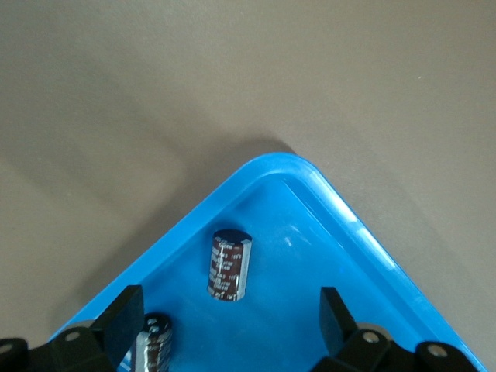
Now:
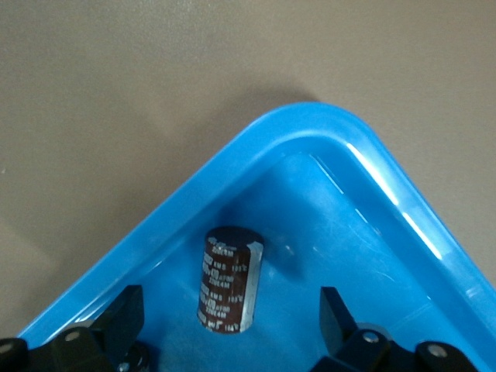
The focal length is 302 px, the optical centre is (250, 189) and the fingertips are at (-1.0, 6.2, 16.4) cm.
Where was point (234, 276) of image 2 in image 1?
[233, 261]
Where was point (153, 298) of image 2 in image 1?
[174, 281]
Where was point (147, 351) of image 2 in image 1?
[169, 320]
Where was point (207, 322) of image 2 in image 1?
[215, 293]
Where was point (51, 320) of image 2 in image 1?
[100, 303]
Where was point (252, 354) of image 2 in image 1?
[245, 318]
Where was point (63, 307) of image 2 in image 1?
[110, 293]
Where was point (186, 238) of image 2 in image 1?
[198, 238]
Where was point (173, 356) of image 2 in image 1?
[187, 323]
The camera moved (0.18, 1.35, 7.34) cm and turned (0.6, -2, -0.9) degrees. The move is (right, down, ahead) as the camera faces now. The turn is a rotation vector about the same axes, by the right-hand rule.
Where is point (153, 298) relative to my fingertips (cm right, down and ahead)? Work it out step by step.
In image 1: (174, 281)
Lens distortion: small
With the camera's turn undone = (174, 281) rotated by (-0.6, 2, 0.9) degrees = (183, 283)
Shift in x = 183 - 153 = 30 px
Pixels from centre = 183 - 250 = -67 px
Depth = (focal length * move right - pixels from centre * move ahead) / shift = (302 * 0.18 - (-67) * 7.34) / 30 = (54.36 - (-491.78)) / 30 = 546.14 / 30 = 18.2 cm
Right of the camera = (x - centre x) * depth / focal length = (153 - 250) * 18.2 / 302 = -5.8 cm
Down from the camera = (y - centre y) * depth / focal length = (298 - 189) * 18.2 / 302 = 6.6 cm
Offset = (right, down, depth) - fingertips = (-5.8, 6.6, 18.2) - (-1.0, 6.2, 16.4) = (-4.8, 0.4, 1.8) cm
Would closing now pinch that exact spot? no
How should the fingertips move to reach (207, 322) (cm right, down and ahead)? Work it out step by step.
In image 1: (215, 293)
Lens distortion: small
With the camera's turn undone = (215, 293) rotated by (-0.6, 2, 0.9) degrees = (224, 296)
Shift in y = 296 - 322 = -26 px
Pixels from centre = 296 - 189 = 107 px
Depth = (focal length * move down - pixels from centre * move ahead) / shift = (302 * 1.35 - 107 * 7.34) / (-26) = (407.7 - 785.38) / (-26) = -377.68 / (-26) = 14.5 cm
Right of the camera = (x - centre x) * depth / focal length = (207 - 250) * 14.5 / 302 = -2.1 cm
Down from the camera = (y - centre y) * depth / focal length = (322 - 189) * 14.5 / 302 = 6.4 cm
Offset = (right, down, depth) - fingertips = (-2.1, 6.4, 14.5) - (-1.0, 6.2, 16.4) = (-1.1, 0.2, -1.9) cm
Would closing now pinch that exact spot? yes
